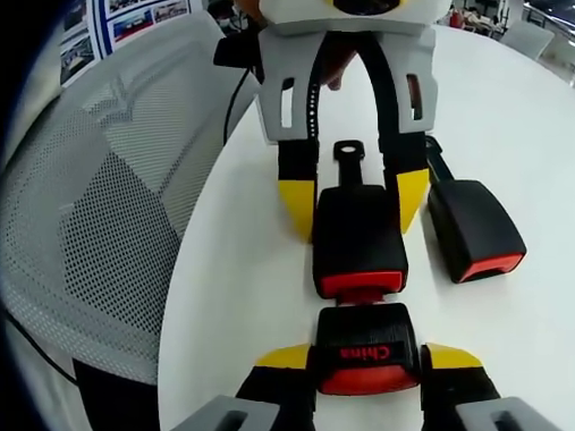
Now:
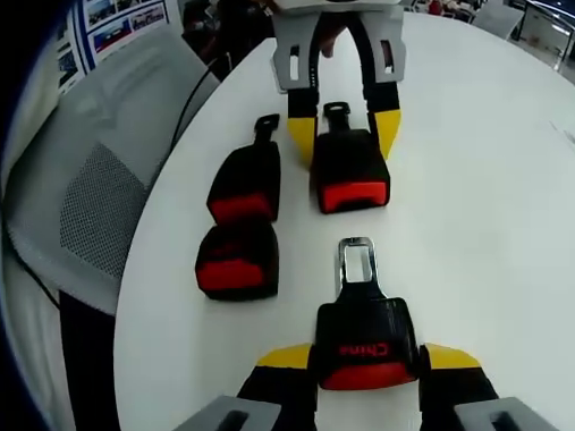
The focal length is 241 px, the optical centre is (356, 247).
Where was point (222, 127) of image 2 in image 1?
hidden
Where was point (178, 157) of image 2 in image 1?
[227, 168]
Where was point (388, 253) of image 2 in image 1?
[511, 322]
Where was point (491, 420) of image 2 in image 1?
on the gripper
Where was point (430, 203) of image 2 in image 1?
[535, 266]
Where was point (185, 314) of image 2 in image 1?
hidden
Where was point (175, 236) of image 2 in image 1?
[242, 286]
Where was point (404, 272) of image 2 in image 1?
[523, 341]
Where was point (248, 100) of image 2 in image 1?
hidden
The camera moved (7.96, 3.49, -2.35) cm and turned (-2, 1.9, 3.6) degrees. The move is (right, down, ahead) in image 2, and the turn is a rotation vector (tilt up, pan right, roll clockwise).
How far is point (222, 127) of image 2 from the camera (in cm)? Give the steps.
Same point in image 1: hidden, so can't triangulate
Estimated depth ≈ 24.3 cm
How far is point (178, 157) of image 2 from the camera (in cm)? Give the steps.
Same point in image 1: (227, 168)
Lens distortion: too large to triangulate
Estimated depth ≈ 22.1 cm
